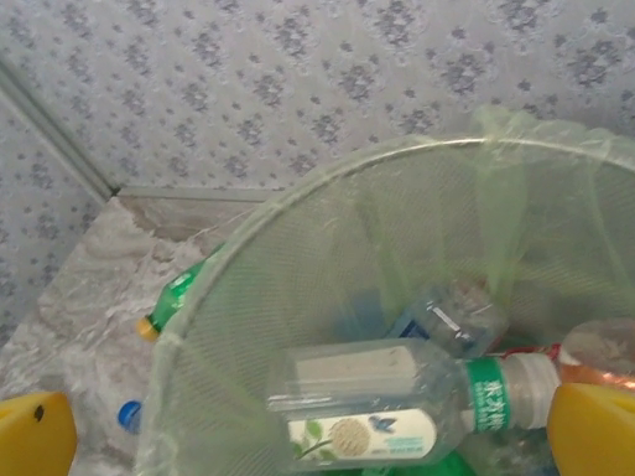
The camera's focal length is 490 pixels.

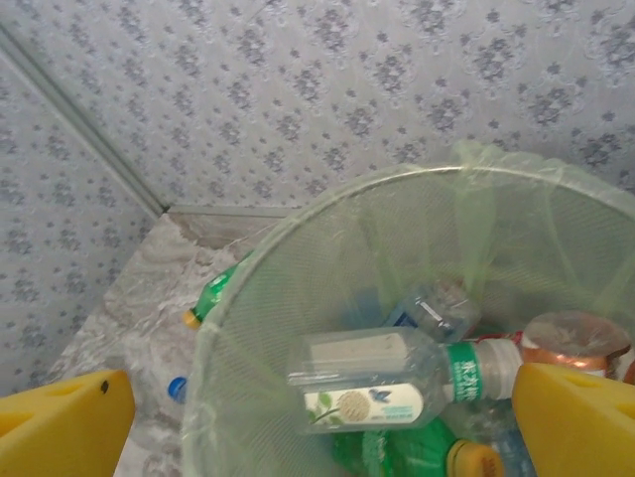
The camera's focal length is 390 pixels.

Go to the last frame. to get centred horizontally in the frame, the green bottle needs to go right.
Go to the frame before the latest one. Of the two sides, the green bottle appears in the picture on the left.
